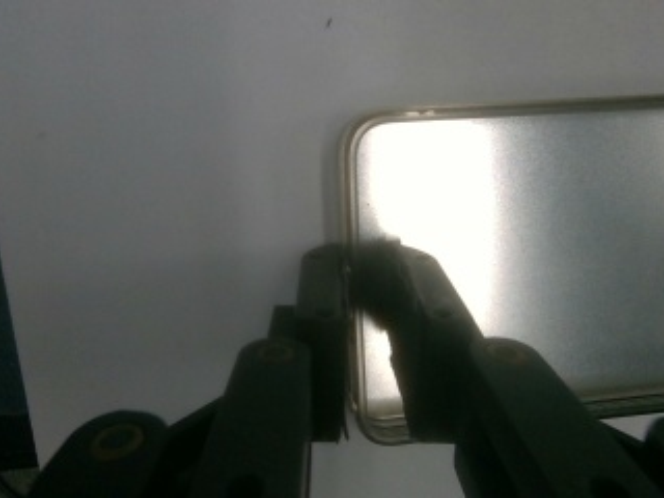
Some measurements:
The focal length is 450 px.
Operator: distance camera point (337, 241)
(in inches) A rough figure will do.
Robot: 4 in from the camera.
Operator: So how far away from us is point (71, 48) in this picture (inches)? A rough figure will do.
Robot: I'd say 4 in.
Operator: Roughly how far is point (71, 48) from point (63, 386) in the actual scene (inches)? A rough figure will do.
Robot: Estimated: 3 in.
